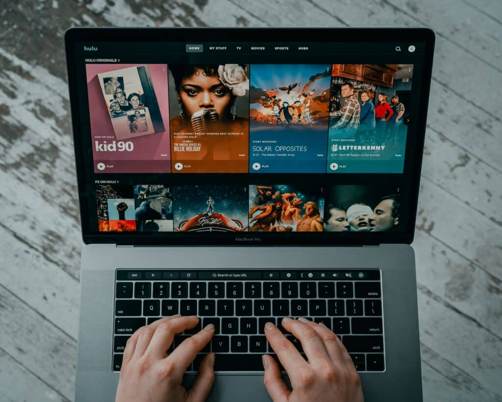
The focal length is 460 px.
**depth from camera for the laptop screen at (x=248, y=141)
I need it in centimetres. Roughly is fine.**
About 46 cm

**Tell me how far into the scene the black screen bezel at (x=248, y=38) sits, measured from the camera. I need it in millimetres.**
About 441 mm

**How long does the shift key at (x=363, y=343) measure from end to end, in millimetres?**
About 42 mm

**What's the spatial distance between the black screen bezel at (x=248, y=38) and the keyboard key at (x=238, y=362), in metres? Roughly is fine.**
About 0.32 m

